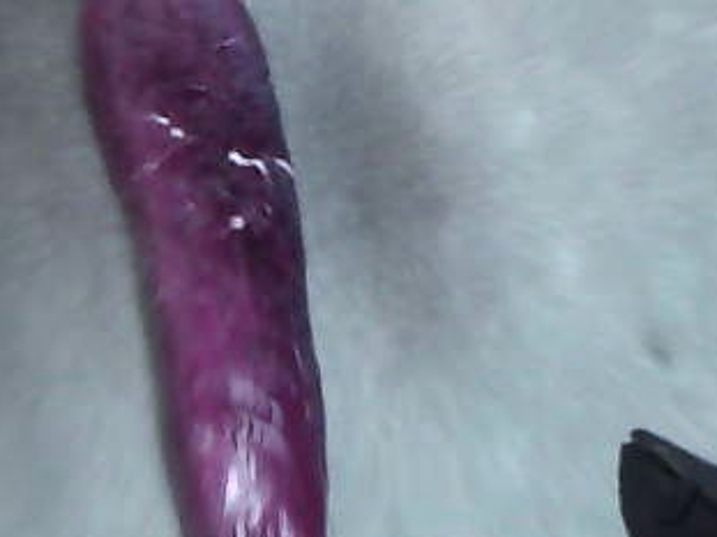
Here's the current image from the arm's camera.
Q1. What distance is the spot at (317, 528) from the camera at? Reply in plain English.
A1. Approximately 8.5 inches.

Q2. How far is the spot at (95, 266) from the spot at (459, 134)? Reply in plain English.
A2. 3.8 inches

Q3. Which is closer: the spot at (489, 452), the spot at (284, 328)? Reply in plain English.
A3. That's the spot at (284, 328).

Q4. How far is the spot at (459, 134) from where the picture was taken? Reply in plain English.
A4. About 10.4 inches.

